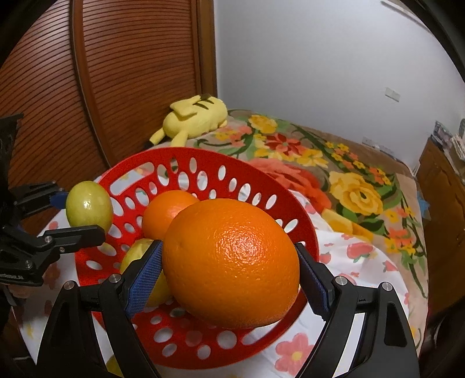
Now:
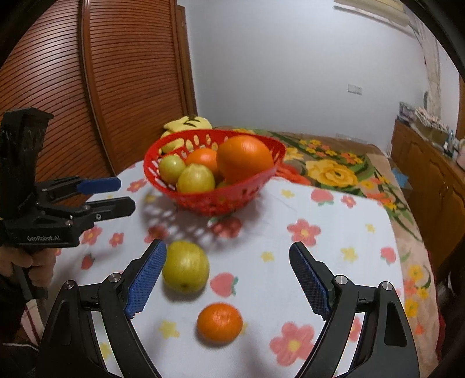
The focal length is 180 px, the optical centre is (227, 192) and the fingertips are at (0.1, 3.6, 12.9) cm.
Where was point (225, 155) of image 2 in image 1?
[183, 252]
